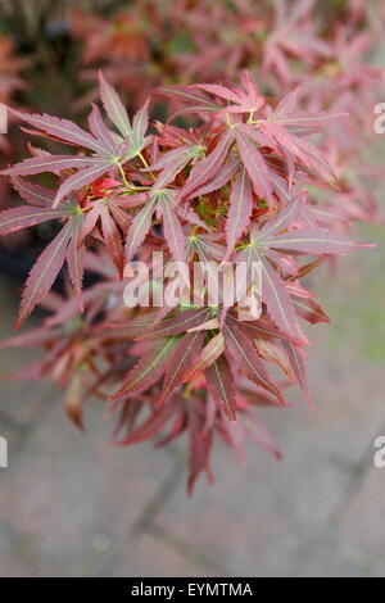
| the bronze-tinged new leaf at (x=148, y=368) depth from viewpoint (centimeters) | 57.3 |
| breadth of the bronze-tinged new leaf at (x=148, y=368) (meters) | 0.013 |
